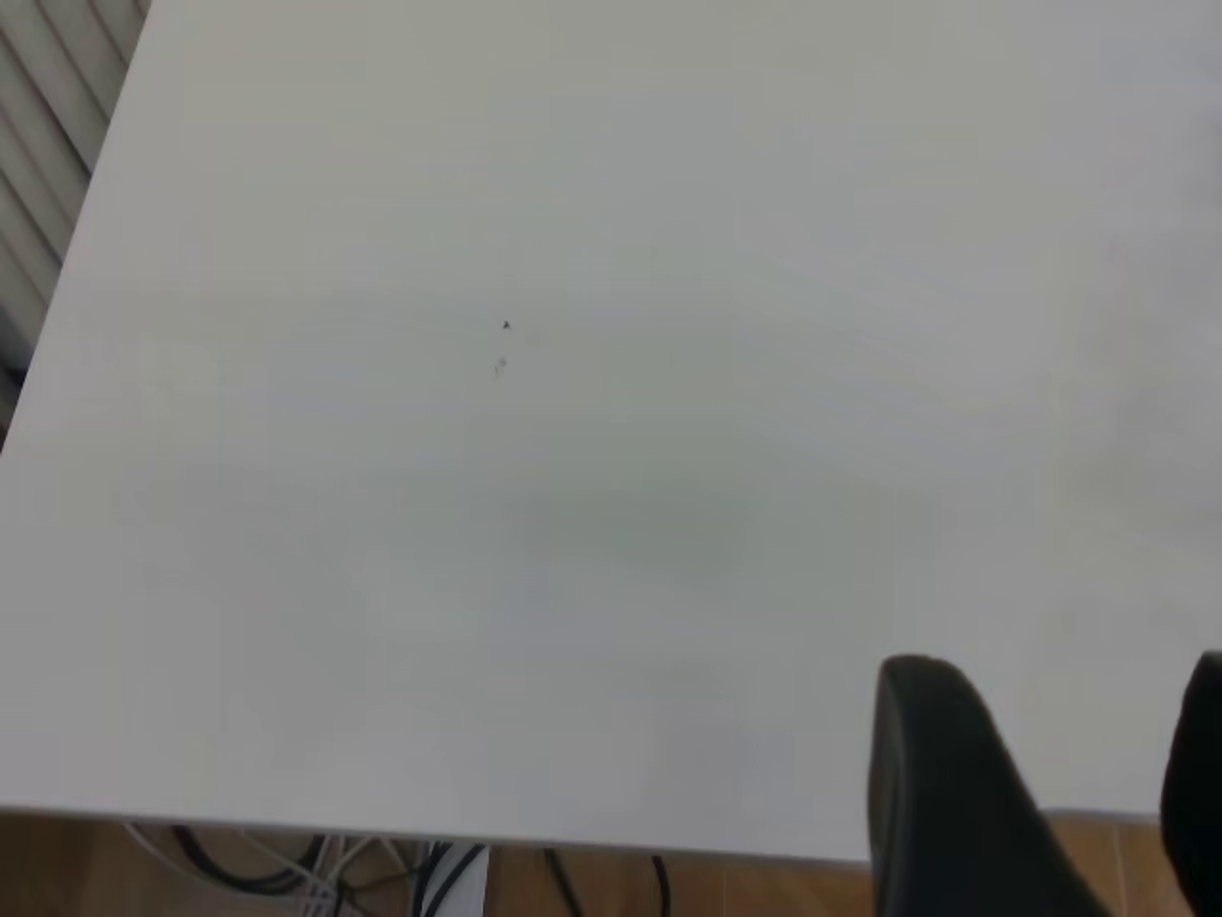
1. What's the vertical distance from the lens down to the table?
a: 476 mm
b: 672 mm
a: 476 mm
